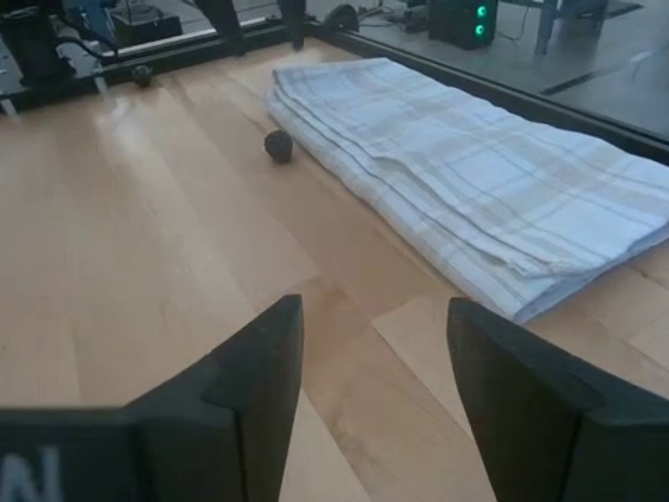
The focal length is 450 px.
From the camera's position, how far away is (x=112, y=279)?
28.7 centimetres

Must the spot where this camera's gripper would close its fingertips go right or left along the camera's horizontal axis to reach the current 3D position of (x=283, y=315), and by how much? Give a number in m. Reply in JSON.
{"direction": "left", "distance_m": 0.021}

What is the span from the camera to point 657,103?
8.080 feet

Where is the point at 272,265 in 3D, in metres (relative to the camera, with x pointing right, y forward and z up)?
(-0.039, 0.284, -0.009)

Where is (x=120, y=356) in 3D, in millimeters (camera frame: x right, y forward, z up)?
(-113, 238, -56)

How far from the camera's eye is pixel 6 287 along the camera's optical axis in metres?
0.290

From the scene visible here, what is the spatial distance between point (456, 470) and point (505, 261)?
0.107 metres

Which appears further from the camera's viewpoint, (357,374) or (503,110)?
(503,110)

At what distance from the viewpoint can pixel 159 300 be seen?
0.268 meters

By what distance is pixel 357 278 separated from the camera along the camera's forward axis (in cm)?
26.8

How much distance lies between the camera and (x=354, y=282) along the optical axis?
264 millimetres

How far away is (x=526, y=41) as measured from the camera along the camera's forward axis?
345.2 cm

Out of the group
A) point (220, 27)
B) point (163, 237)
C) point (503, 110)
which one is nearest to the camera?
point (220, 27)

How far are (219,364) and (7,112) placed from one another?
627mm

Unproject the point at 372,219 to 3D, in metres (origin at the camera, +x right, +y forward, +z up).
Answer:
(0.026, 0.311, 0.022)

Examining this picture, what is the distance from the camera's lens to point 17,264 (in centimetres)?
30.9

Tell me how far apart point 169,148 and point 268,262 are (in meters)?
0.216

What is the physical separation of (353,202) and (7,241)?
25.7 cm

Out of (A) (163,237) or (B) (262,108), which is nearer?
(A) (163,237)

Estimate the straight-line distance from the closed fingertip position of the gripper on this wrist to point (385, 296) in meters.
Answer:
0.146

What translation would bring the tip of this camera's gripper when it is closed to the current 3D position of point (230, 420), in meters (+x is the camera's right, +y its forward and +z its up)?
(-0.024, -0.052, -0.003)

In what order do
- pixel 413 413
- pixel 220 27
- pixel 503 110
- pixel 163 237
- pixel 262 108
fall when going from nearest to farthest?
pixel 413 413
pixel 220 27
pixel 163 237
pixel 503 110
pixel 262 108

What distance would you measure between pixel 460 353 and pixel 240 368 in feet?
0.161

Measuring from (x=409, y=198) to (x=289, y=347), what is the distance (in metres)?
0.221

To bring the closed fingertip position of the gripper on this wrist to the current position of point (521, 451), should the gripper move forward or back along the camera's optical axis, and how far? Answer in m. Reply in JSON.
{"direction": "back", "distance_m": 0.037}

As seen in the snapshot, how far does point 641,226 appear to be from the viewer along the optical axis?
0.242m

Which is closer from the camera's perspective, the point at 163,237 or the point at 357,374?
the point at 357,374
